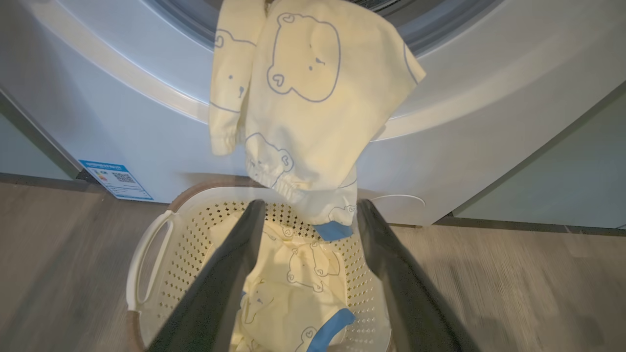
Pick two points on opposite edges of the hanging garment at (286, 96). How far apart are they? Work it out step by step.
Actual size ≈ 14.3 cm
Endpoints: (212, 62), (374, 137)
Size in the image = √((374 - 212)² + (137 - 62)²) = 179 px
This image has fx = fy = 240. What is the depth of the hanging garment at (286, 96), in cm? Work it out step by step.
Distance from the camera = focal length × actual size / size in the image = 240 × 14.3 / 179 = 19.2 cm
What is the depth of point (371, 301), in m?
0.311
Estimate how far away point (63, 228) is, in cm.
42.3
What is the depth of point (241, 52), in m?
0.182
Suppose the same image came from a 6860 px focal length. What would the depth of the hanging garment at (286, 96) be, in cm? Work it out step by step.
Distance from the camera = focal length × actual size / size in the image = 6860 × 14.3 / 179 = 548.0 cm
